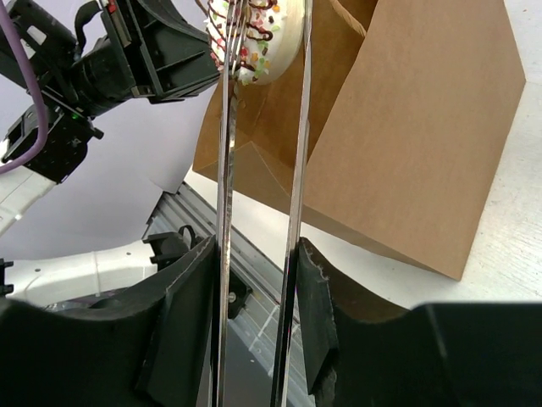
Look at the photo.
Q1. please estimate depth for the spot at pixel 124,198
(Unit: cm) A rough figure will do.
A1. 79

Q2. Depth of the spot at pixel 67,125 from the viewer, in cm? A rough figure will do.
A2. 34

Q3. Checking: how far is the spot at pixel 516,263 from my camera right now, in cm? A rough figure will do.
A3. 36

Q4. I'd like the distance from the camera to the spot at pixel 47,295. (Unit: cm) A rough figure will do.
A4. 45

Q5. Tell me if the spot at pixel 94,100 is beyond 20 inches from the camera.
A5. Nope

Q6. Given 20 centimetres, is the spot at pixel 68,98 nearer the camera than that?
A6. Nope

